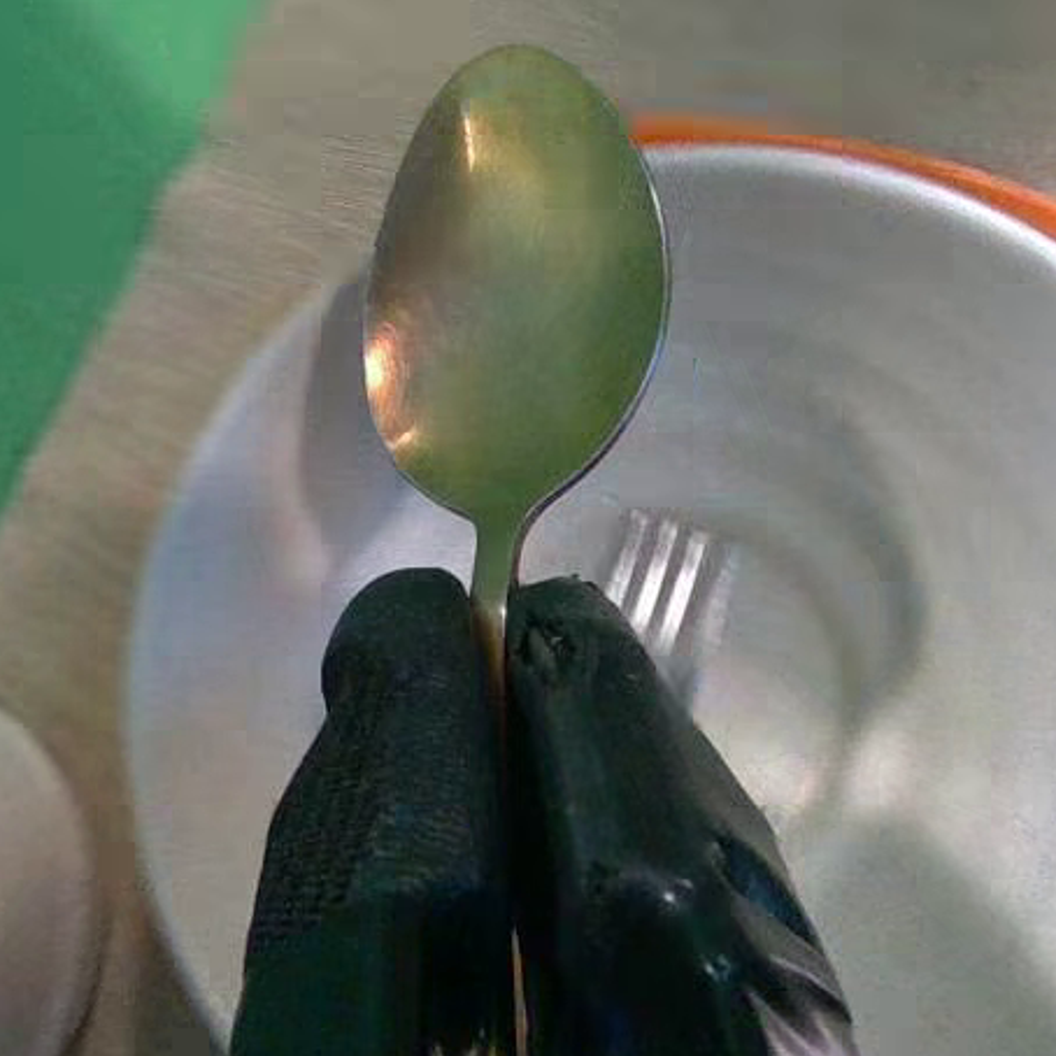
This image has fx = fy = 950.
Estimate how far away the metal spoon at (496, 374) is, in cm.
12.1
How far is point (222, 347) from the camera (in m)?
0.274
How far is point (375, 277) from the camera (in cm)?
12.3
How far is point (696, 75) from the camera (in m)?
0.235
